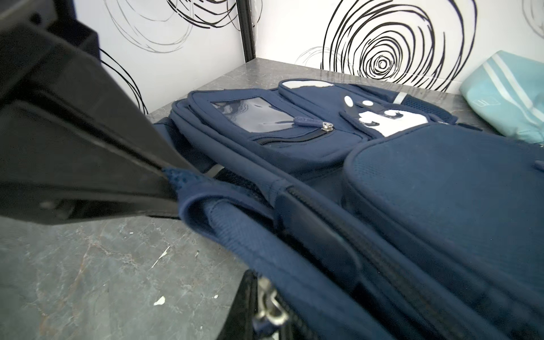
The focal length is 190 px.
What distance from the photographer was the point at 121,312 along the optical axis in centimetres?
18.6

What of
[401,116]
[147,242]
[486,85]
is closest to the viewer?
[147,242]

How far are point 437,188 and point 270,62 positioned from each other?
61.7 cm

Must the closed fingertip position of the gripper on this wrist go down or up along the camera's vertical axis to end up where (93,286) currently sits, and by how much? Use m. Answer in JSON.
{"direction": "down", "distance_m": 0.068}

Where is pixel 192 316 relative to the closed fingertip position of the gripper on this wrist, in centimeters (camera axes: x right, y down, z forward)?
(-6.8, 7.9, 8.4)

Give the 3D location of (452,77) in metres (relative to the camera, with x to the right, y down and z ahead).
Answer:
(0.403, -0.184, 0.409)

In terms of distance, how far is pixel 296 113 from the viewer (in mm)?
260

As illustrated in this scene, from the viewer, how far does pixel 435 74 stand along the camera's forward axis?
42.5 centimetres

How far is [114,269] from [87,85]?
0.751 feet

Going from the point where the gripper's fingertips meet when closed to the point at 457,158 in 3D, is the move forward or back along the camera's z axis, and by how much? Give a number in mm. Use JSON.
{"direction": "forward", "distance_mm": 45}

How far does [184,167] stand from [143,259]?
0.640ft

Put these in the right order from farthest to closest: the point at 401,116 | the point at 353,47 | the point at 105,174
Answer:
the point at 353,47 → the point at 401,116 → the point at 105,174

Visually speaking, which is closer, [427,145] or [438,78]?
[427,145]

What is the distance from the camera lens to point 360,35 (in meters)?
0.48

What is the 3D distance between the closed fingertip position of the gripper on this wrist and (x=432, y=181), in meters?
0.11

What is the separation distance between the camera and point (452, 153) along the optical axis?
14.6 cm

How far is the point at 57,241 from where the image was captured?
0.24 m

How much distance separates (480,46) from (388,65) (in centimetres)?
15.2

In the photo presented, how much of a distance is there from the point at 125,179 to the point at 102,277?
0.730 feet

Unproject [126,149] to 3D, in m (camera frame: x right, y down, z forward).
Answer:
(-0.052, -0.007, 0.071)

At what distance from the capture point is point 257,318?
0.208 feet

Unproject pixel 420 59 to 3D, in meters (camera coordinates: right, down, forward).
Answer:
(0.349, -0.231, 0.429)

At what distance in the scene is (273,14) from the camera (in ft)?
1.95

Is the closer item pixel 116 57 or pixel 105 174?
pixel 105 174

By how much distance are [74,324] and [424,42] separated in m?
0.70

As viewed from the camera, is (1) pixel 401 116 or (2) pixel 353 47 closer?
(1) pixel 401 116

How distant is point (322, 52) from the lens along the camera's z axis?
1.826ft
